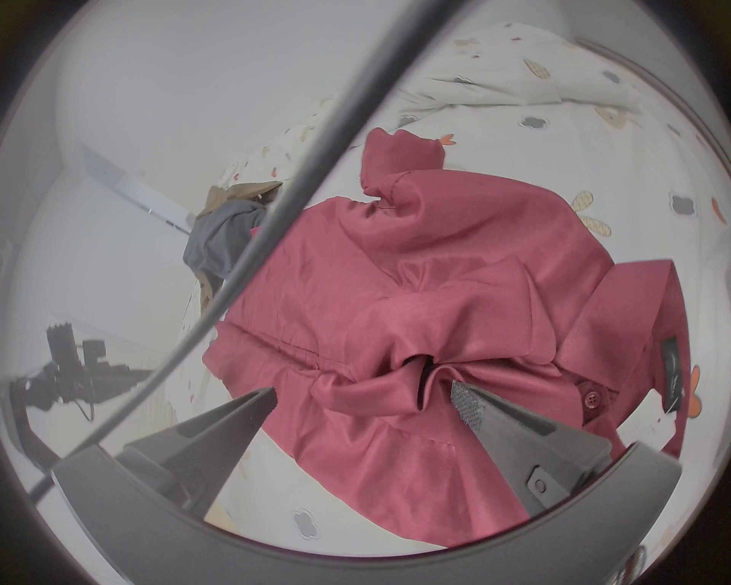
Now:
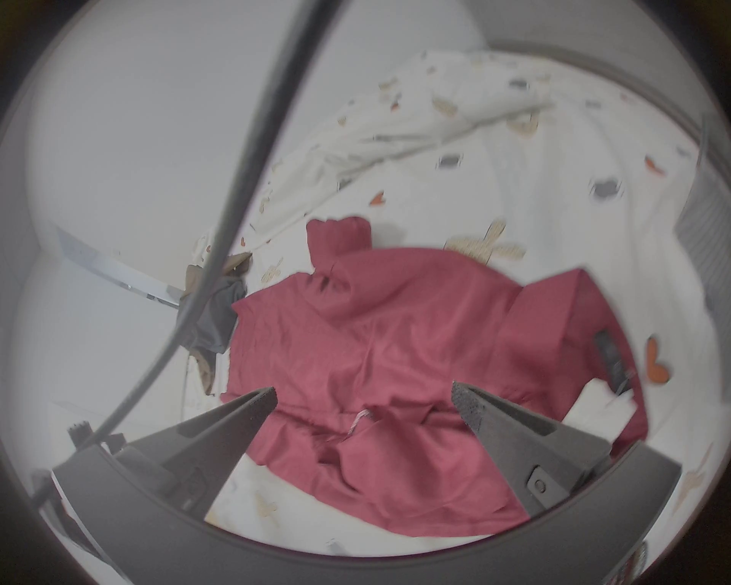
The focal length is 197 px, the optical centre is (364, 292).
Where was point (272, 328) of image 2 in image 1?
[291, 256]
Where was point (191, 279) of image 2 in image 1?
[212, 199]
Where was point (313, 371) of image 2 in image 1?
[334, 309]
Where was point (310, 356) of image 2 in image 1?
[333, 291]
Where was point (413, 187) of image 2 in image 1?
[490, 137]
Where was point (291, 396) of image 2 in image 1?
[298, 336]
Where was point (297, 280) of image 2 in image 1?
[336, 203]
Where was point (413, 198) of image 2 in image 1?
[490, 146]
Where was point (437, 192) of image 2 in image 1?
[519, 147]
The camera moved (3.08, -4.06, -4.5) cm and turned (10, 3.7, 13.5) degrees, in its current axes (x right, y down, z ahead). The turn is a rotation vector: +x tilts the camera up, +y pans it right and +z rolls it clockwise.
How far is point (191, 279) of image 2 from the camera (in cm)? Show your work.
Same point in image 1: (212, 199)
Lens distortion: too large to triangulate
Estimated depth: about 53.2 cm
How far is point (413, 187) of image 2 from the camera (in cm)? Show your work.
Same point in image 1: (490, 137)
Lens distortion: too large to triangulate
Estimated depth: about 29.2 cm
